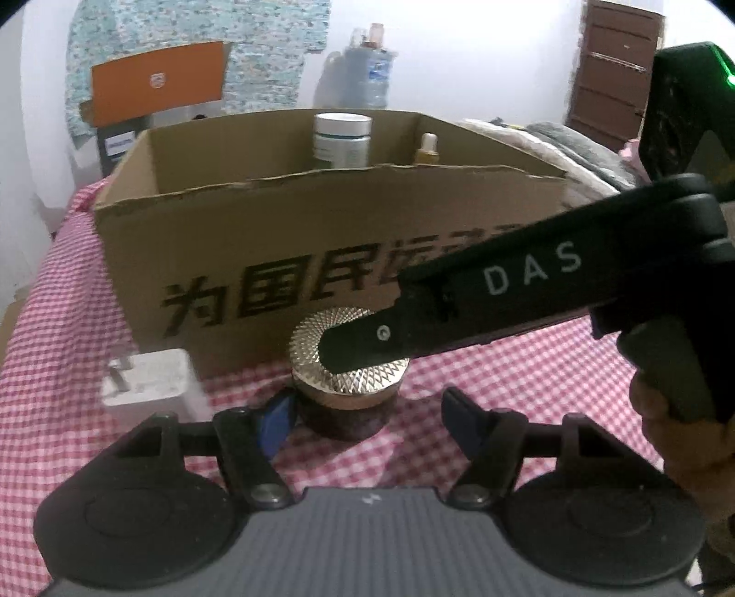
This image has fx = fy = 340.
What's the distance to the spot at [561, 98] from the camera position? Measure in centimetres. Don't use digits. Two hundred twenty-five centimetres
Which one is farther, camera-wise: the white plug @ [147, 381] or the red-checked cloth @ [528, 368]? The red-checked cloth
Compute the norm of the vector from the spot at [174, 120] to the red-checked cloth @ [528, 368]. Measure in centimetres. Don't use digits. One hundred seventeen centimetres
the camera and the cardboard box @ [285, 239] less than 35 centimetres apart? True or false? True
what's the real distance the white plug @ [147, 381] to the cardboard box @ [285, 239]
Measure in centimetres. Don't use digits. Nine centimetres
depth of the spot at [387, 524]
Measure in centimetres. Don't use digits. Five centimetres
What's the length of the vector from the spot at [433, 85] to the spot at [561, 98]? Measure in centimetres. Don't use digits. One hundred forty-two centimetres
